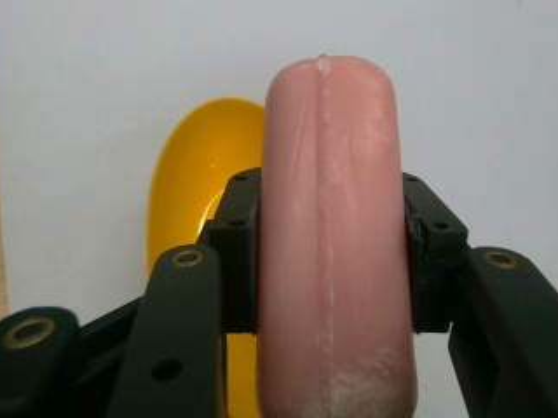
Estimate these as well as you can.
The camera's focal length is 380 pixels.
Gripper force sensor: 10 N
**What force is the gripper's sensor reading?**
The gripper's force sensor reads 10 N.

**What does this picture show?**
A black robot gripper is holding a long pink object in front of a yellow dish on a pale surface.

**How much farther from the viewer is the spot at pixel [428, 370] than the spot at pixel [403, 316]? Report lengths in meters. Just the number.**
0.098

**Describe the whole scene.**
A black gripper holds a smooth pink object with rounded edges and a seam running along it. Behind it is a shiny yellow dish with a curved rim, partly hidden from view. Both are seen against a plain, pale surface.

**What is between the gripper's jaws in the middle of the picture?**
A pink, rounded bar-like object

